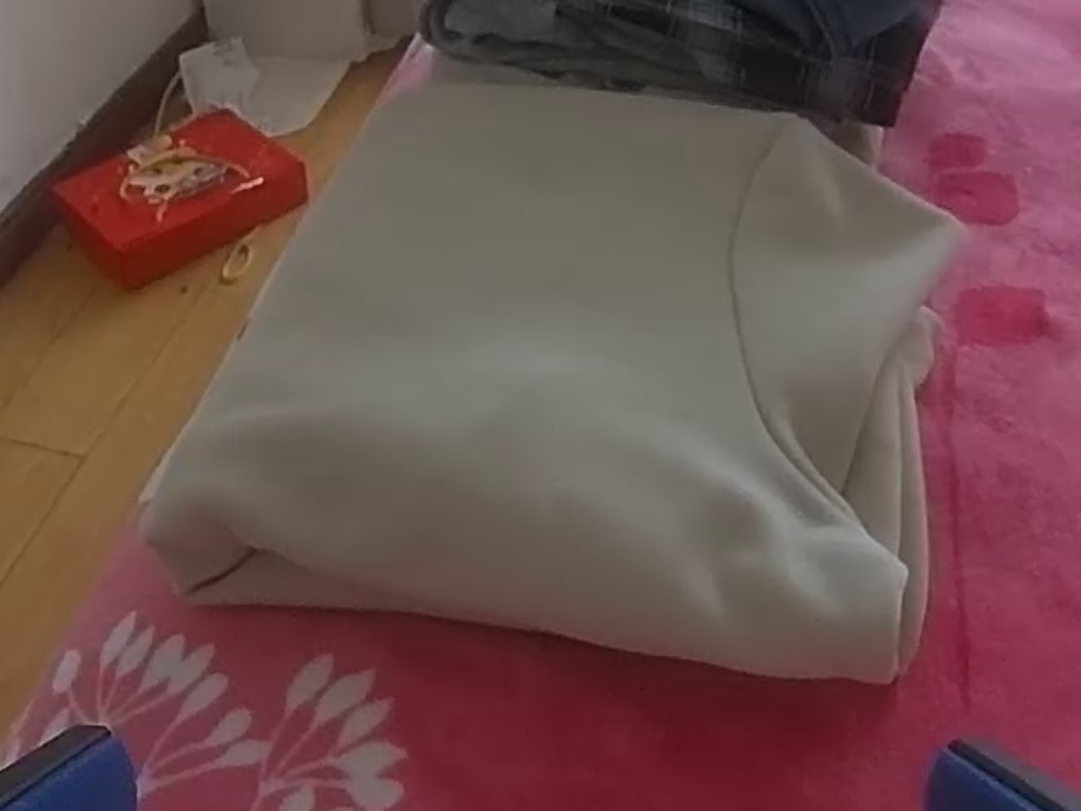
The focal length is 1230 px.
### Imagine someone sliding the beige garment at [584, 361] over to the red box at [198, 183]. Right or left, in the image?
left

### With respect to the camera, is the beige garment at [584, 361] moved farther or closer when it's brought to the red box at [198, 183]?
farther

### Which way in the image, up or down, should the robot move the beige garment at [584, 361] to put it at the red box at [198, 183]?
up

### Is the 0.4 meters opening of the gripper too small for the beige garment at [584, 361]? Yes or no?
No

